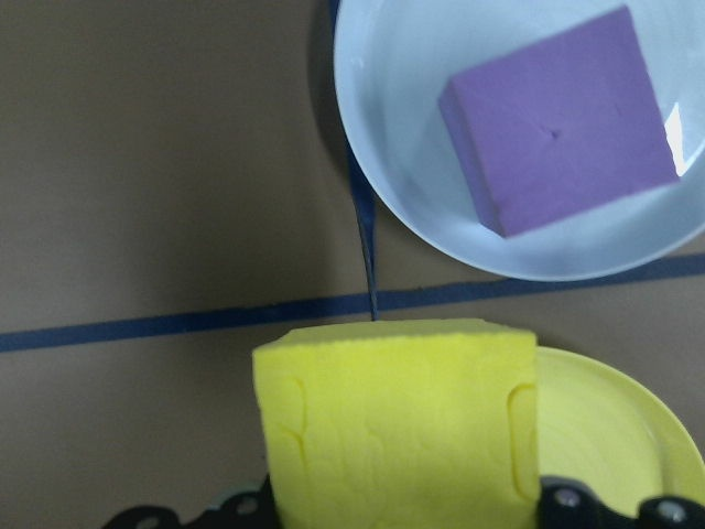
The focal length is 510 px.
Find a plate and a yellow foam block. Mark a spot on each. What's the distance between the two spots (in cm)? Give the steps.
Plate: pixel (398, 52), depth: about 22.7 cm
Yellow foam block: pixel (400, 423), depth: about 11.5 cm
Gap in the image plane: about 13.1 cm
Depth gap = 22.7 - 11.5 = 11.2 cm
Straight-line distance = sqrt(gap in the image plane^2 + depth gap^2) = sqrt(13.1^2 + 11.2^2) = 17.2 cm
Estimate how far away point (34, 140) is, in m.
0.25
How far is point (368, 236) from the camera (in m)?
0.24
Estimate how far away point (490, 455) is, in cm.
11.3
